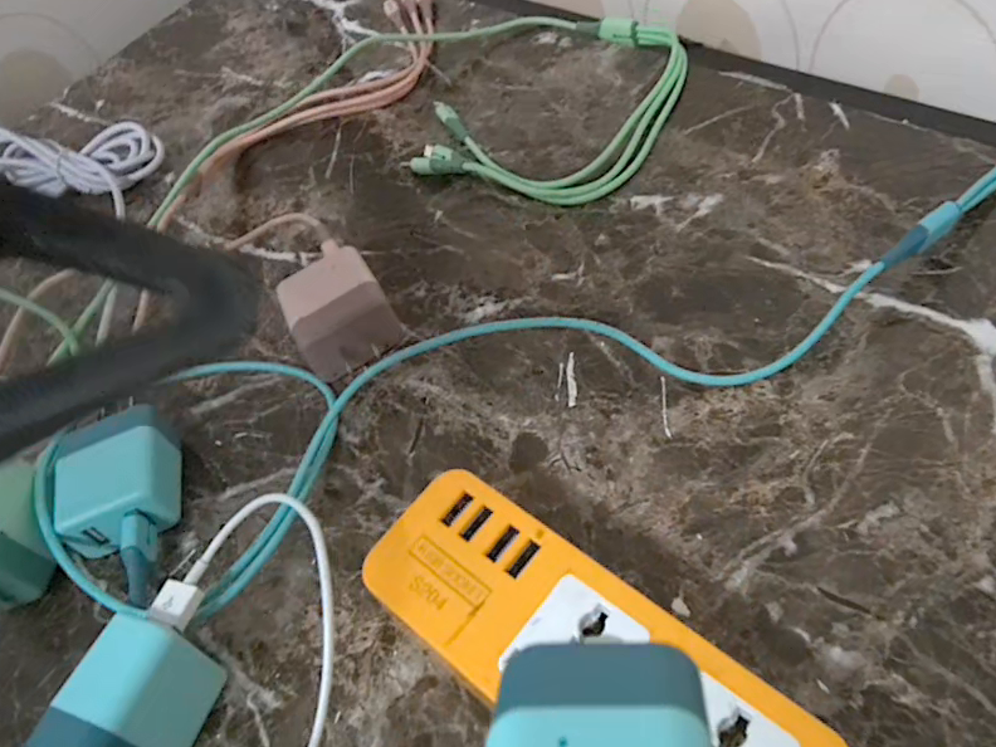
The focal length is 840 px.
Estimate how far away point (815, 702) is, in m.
0.25
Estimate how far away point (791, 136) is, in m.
0.40
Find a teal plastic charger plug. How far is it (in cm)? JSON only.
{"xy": [135, 702], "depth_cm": 25.8}
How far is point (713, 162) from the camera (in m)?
0.40
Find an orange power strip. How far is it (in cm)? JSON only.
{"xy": [469, 571], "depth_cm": 26.7}
